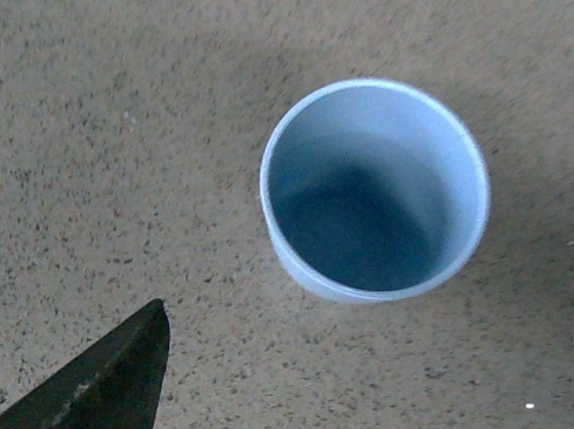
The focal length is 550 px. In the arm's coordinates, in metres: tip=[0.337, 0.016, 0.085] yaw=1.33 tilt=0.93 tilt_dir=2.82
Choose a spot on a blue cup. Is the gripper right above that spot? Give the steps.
Blue cup: pixel (375, 180)
Spot straight below the gripper: (313, 391)
Offset right in the image ≈ 0.022 m
Offset up in the image ≈ 0.093 m
Image right, in the arm's axes = (cos(yaw), sin(yaw)) = (cos(1.33), sin(1.33)) = (0.238, 0.971)
Image up, in the arm's axes = (-sin(yaw), cos(yaw)) = (-0.971, 0.238)
Move = offset right × image right + offset up × image up = 0.022 × (0.238, 0.971) + 0.093 × (-0.971, 0.238) = (-0.085, 0.043) m
New position = tip + move = (0.337, 0.016) + (-0.085, 0.043) = (0.252, 0.059) m
Length of the move = √((-0.085)² + 0.043²) = 0.095 m
Lined up (within 0.02 m)? 0.095 ≥ 0.02, so no
